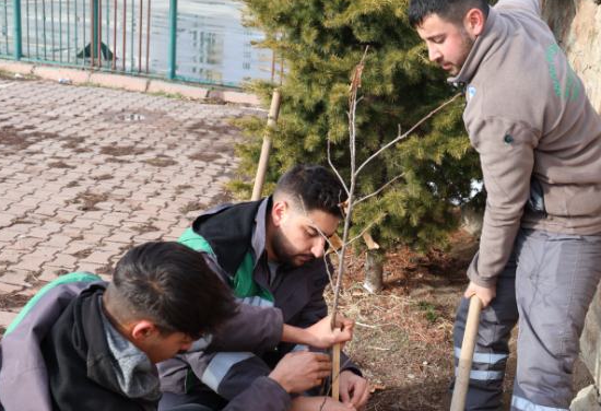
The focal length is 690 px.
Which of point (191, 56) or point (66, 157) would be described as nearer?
point (66, 157)

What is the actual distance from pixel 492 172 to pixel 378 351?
1740 millimetres

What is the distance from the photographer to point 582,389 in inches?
131

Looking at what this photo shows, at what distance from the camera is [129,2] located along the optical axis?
21.6 meters

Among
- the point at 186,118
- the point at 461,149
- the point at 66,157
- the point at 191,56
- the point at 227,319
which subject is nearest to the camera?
the point at 227,319

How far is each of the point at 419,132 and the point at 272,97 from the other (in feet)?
3.07

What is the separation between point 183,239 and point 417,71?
1.80 metres

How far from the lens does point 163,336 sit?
6.06 feet

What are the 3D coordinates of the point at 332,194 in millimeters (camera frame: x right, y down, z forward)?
(126, -45, 2705)

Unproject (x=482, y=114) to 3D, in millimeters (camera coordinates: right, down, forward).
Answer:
(640, -321, 2436)

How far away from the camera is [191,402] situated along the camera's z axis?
2717 mm

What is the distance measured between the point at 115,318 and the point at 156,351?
0.16 meters

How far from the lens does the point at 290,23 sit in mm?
4067

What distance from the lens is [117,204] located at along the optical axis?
19.2 feet

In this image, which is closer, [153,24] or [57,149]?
[57,149]

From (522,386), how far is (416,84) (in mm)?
1975

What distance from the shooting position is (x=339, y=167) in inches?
169

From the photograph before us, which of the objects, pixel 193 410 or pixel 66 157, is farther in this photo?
pixel 66 157

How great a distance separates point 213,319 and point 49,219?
12.9 feet

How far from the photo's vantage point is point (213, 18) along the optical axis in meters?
18.7

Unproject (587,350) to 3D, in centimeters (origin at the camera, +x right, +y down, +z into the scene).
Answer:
(140, 71, 337)

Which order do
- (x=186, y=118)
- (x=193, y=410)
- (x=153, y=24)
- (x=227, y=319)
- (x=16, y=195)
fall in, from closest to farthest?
1. (x=227, y=319)
2. (x=193, y=410)
3. (x=16, y=195)
4. (x=186, y=118)
5. (x=153, y=24)

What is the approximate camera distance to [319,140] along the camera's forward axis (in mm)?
4023
